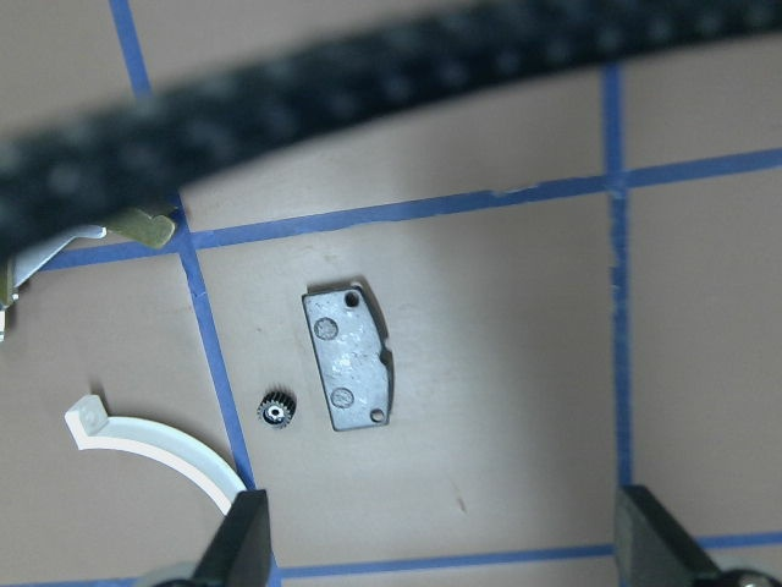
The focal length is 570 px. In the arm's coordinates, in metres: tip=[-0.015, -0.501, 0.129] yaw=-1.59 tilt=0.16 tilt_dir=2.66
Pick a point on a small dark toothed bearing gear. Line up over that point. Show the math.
Small dark toothed bearing gear: at (277, 406)
Where the gripper would land: (438, 317)
Offset right in the image ≈ -0.098 m
Offset up in the image ≈ -0.055 m
Image right, in the arm's axes = (cos(yaw), sin(yaw)) = (cos(-1.59), sin(-1.59)) = (-0.019, -1.000)
Image up, in the arm's axes = (-sin(yaw), cos(yaw)) = (1.000, -0.019)
Move = offset right * image right + offset up * image up = -0.098 * (-0.019, -1.000) + (-0.055) * (1.000, -0.019) = (-0.053, 0.099) m
New position = tip + move = (-0.015, -0.501) + (-0.053, 0.099) = (-0.068, -0.402) m
Distance to move = sqrt((-0.053)^2 + 0.099^2) = 0.112 m
Lined up before moving (within 0.02 m)? 0.112 >= 0.02, so no
